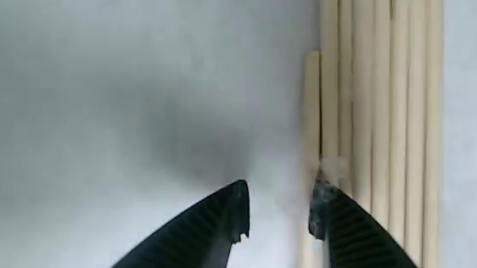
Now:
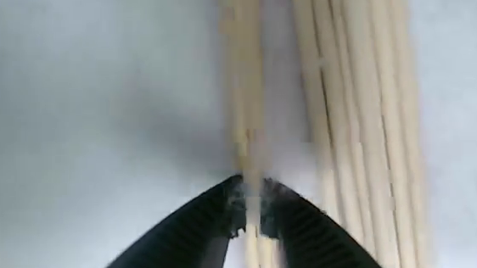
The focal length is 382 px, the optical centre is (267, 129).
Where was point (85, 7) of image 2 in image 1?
[131, 0]
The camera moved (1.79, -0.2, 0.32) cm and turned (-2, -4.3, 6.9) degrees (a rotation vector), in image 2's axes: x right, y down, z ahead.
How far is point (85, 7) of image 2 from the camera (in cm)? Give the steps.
Same point in image 1: (131, 0)
Lens distortion: small
With the camera's turn undone = (131, 0) rotated by (2, 4.3, -6.9) degrees = (146, 4)
Disparity in x = 146 − 85 = 61 px
Pixels from centre = 146 − 267 = -121 px
Depth = (focal length × move right − pixels from centre × move ahead) / disparity = (382 × 1.79 − (-121) × 0.32) / 61 = (683.78 − (-38.72)) / 61 = 722.5 / 61 = 11.8 cm
